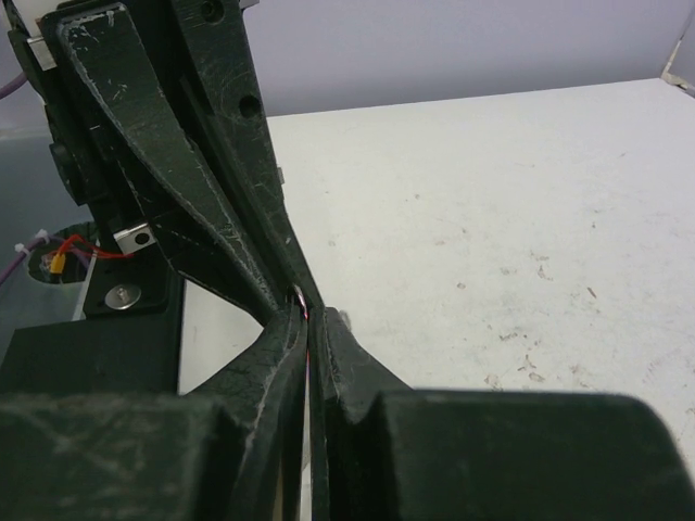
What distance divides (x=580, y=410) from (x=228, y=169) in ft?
0.46

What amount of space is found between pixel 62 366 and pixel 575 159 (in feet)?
1.90

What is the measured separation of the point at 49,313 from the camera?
0.39 m

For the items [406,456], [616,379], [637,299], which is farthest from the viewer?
[637,299]

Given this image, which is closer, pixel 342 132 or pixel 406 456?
pixel 406 456

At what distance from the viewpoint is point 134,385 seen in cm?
33.8

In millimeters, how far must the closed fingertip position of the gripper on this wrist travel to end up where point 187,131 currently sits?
77

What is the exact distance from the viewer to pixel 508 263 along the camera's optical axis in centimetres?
44.3

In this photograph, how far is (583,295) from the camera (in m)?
0.41

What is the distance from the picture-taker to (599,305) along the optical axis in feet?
1.33

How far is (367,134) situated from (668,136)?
0.38 m

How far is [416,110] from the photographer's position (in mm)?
680

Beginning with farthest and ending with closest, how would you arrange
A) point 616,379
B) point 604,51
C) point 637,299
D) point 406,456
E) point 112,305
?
point 604,51, point 637,299, point 112,305, point 616,379, point 406,456

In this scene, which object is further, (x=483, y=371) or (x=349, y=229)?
(x=349, y=229)

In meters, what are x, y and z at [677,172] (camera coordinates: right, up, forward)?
(0.374, 0.101, 0.557)

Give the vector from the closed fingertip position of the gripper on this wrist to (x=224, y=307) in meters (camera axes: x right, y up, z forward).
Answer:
(-0.094, -0.023, 0.251)

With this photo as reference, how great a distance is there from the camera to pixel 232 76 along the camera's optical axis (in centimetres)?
15.5

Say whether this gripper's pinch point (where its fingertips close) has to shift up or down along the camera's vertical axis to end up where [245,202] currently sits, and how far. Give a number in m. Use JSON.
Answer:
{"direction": "up", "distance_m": 0.037}

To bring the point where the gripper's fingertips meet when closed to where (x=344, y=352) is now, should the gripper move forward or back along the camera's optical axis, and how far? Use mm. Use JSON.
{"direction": "back", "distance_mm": 46}

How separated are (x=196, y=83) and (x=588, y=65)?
786mm

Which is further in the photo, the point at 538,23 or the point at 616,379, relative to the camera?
the point at 538,23

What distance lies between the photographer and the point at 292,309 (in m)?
0.14

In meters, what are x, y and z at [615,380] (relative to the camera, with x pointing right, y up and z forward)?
(0.193, -0.087, 0.352)

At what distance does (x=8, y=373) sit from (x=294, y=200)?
0.31 meters

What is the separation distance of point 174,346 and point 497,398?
0.37m

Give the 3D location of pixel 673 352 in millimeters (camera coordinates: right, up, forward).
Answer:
(246, -69, 370)

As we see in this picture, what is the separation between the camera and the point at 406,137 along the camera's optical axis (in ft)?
2.03
